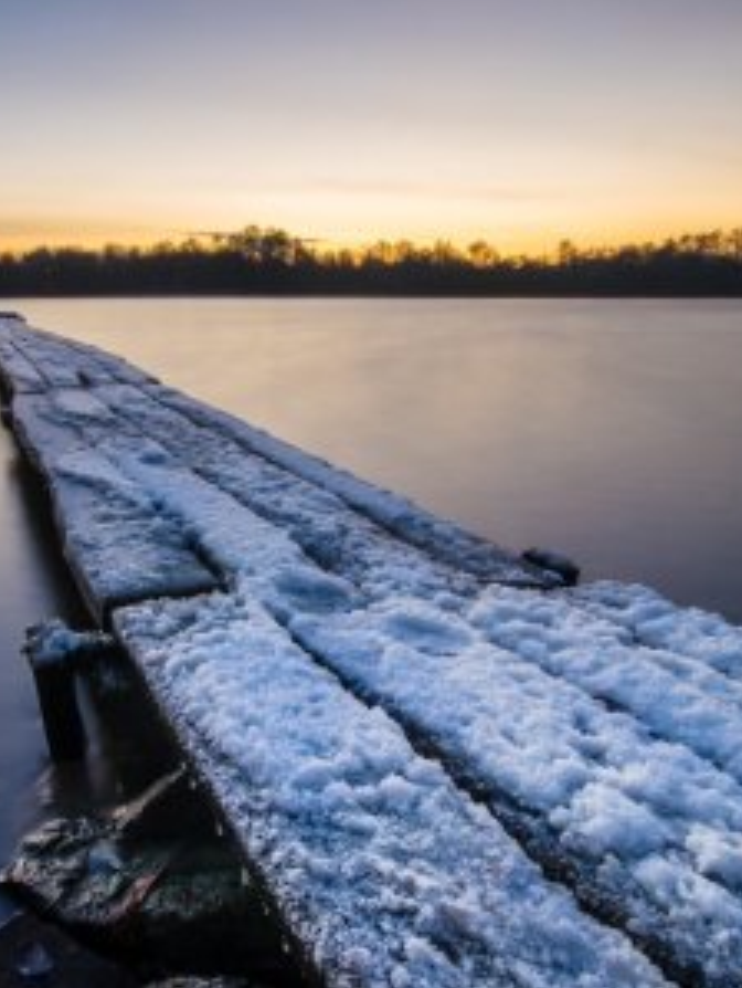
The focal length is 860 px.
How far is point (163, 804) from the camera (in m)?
3.131
